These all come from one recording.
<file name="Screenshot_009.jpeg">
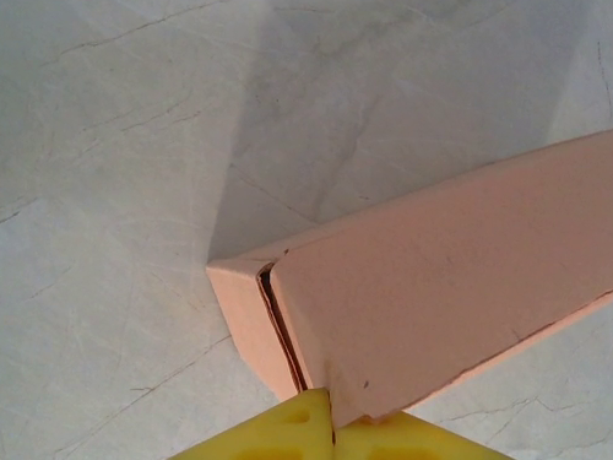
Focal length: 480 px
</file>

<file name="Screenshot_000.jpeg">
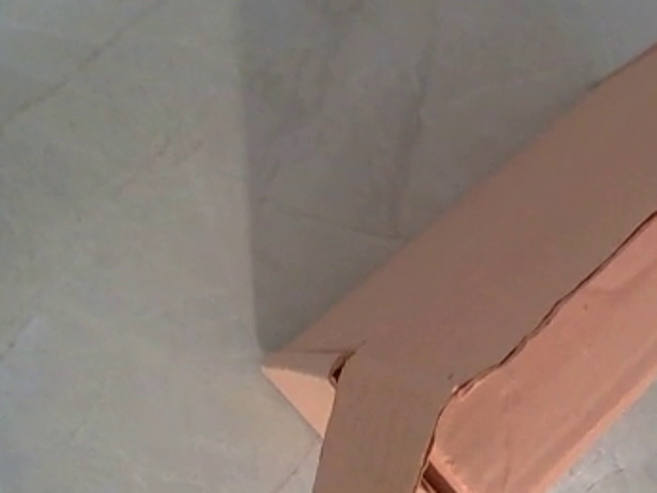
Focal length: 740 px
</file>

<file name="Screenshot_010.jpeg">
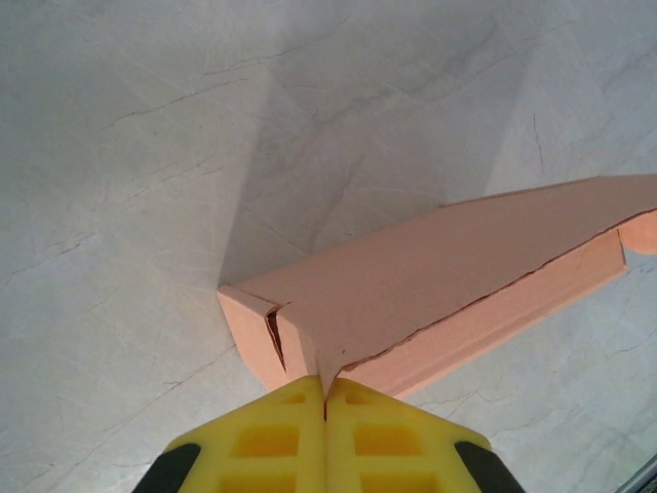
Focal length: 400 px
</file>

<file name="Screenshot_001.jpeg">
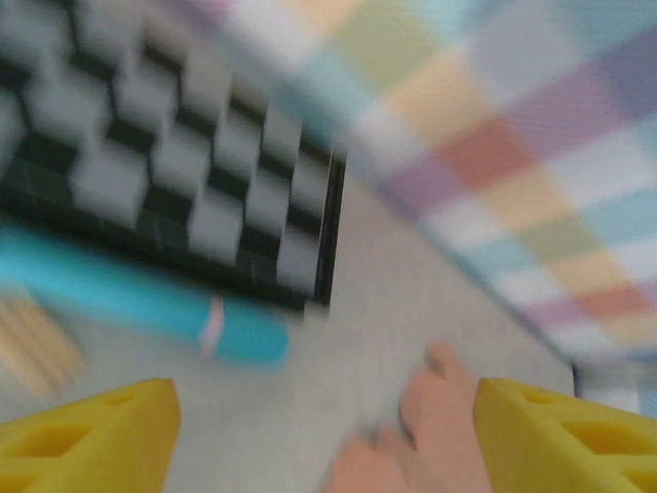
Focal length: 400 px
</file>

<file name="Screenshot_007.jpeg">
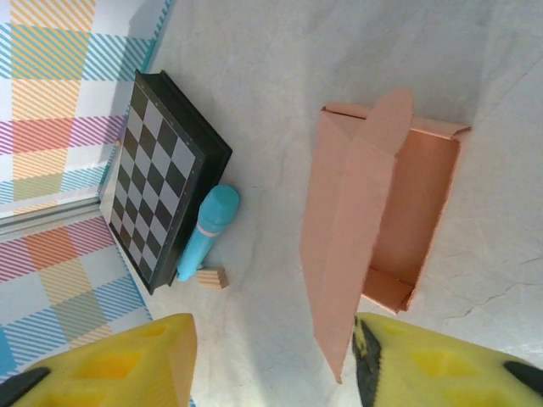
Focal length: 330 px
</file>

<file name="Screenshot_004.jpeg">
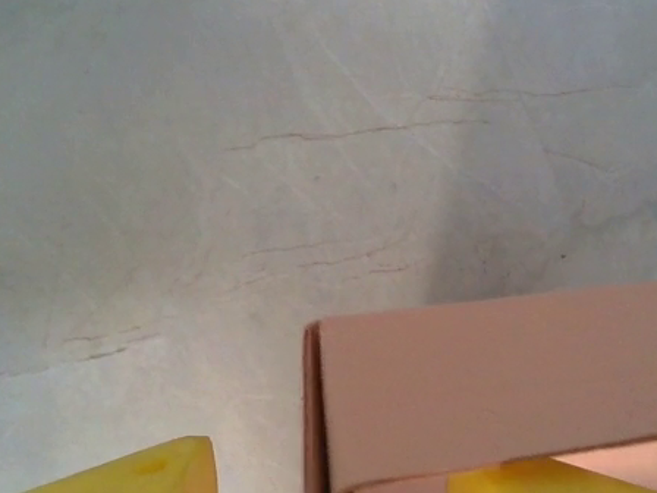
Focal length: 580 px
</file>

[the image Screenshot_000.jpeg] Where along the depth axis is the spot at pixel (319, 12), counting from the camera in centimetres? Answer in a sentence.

Seen from the camera, the spot at pixel (319, 12) lies at a depth of 23.3 centimeters.

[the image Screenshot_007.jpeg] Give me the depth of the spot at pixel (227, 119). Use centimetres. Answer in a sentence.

The camera sees the spot at pixel (227, 119) at a depth of 41.6 centimeters.

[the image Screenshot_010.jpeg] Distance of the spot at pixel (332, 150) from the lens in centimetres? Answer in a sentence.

The spot at pixel (332, 150) sits 22.3 centimeters from the camera.

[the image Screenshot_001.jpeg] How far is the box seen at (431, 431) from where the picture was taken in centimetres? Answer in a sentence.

The camera sees the box seen at (431, 431) at a depth of 46.1 centimeters.

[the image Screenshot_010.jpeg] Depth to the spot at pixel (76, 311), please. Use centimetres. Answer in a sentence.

The camera is separated from the spot at pixel (76, 311) by 17.7 centimeters.

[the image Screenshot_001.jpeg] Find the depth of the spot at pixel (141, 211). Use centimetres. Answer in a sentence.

The spot at pixel (141, 211) sits 28.0 centimeters from the camera.

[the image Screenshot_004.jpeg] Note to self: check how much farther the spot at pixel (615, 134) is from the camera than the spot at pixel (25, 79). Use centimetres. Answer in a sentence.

The offset in depth of the spot at pixel (615, 134) relative to the spot at pixel (25, 79) is 5.3 centimeters.

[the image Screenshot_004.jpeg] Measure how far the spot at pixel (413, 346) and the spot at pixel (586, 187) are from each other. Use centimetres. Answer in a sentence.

The real-world distance between the spot at pixel (413, 346) and the spot at pixel (586, 187) is approximately 11.7 centimeters.

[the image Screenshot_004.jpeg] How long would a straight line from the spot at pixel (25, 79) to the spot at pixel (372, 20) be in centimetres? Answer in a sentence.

The actual distance between the spot at pixel (25, 79) and the spot at pixel (372, 20) is close to 8.2 centimeters.

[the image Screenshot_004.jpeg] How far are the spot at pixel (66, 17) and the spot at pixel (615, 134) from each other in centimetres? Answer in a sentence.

Going straight from the spot at pixel (66, 17) to the spot at pixel (615, 134) covers 15.2 centimeters.

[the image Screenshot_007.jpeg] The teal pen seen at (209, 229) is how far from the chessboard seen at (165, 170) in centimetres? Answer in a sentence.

Measured in 3D, the distance from the chessboard seen at (165, 170) to the teal pen seen at (209, 229) is 11.0 centimeters.

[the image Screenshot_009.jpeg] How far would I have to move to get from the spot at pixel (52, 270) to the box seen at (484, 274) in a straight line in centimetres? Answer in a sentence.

The estimated distance from the box seen at (484, 274) to the spot at pixel (52, 270) is 14.8 centimeters.

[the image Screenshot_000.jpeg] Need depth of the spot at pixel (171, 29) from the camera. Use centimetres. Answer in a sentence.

The camera sees the spot at pixel (171, 29) at a depth of 22.3 centimeters.

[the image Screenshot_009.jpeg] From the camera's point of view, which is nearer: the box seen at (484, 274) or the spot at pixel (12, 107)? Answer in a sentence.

Of the two, the box seen at (484, 274) and the spot at pixel (12, 107), the one nearest the camera is the box seen at (484, 274).

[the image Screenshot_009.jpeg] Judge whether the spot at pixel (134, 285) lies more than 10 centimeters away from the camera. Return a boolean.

True

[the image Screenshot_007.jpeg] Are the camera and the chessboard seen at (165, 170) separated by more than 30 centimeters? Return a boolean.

True

